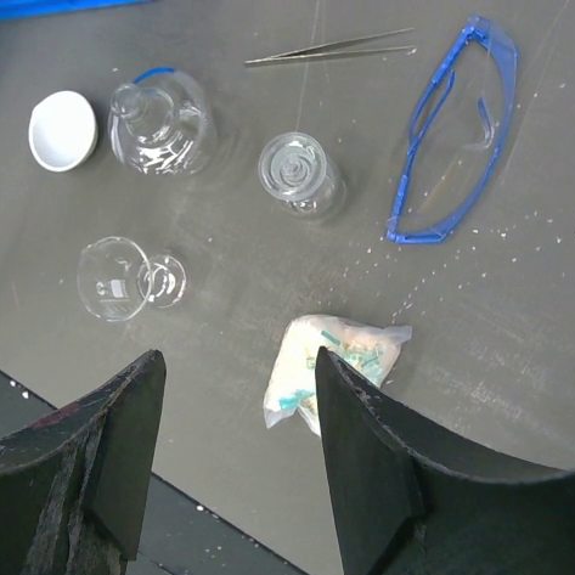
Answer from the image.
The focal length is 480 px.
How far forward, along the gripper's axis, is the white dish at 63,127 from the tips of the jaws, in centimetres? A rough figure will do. around 28 centimetres
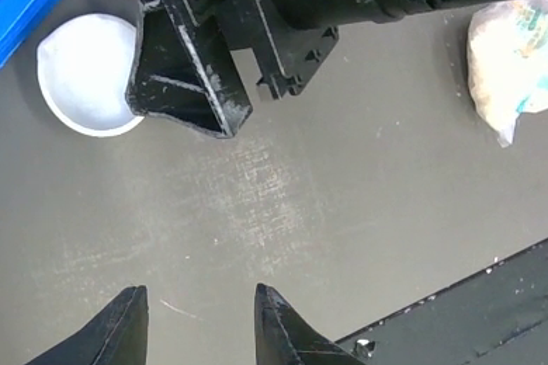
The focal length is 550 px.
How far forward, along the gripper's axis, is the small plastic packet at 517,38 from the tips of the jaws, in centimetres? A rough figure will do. around 25 centimetres
